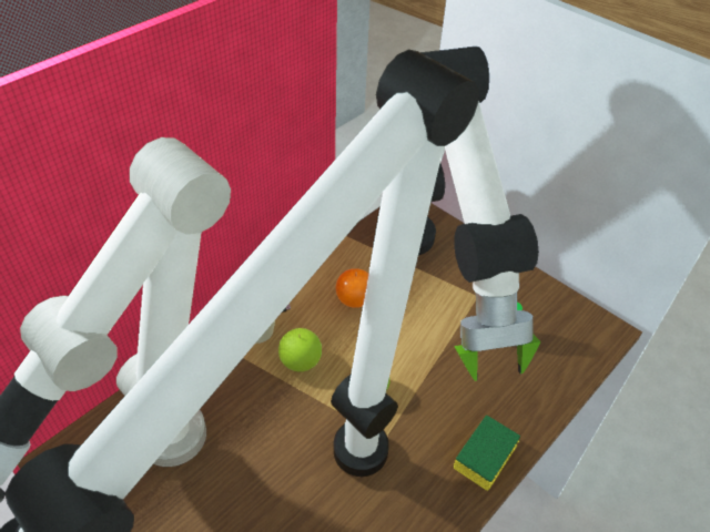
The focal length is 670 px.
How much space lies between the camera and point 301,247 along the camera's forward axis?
2.026ft

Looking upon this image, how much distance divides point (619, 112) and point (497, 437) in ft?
2.09

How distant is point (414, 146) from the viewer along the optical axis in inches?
26.48

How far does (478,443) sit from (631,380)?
147.1cm

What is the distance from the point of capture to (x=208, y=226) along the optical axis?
2.862 ft

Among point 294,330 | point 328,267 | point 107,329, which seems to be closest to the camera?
point 107,329

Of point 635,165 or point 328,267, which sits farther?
point 328,267

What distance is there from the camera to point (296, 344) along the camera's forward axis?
48.94 inches

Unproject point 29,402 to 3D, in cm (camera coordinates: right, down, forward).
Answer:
(-42.6, 17.9, 88.2)

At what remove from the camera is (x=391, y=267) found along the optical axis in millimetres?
829

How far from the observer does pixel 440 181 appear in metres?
1.39

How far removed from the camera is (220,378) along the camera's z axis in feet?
1.95

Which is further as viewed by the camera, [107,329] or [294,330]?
[294,330]

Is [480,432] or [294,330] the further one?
[294,330]

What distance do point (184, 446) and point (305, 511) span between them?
0.761 ft

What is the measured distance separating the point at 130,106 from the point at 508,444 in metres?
0.92

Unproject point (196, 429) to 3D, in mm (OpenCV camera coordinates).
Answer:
(-273, 282, 1162)

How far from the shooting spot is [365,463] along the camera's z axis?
3.700 ft

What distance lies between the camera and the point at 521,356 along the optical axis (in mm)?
1150

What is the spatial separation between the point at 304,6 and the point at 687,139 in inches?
32.03

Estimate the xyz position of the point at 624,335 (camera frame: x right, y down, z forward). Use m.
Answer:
(0.549, 0.142, 1.376)

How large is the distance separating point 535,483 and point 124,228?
170.4cm

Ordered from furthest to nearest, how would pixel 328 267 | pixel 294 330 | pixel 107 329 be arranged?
pixel 328 267
pixel 294 330
pixel 107 329
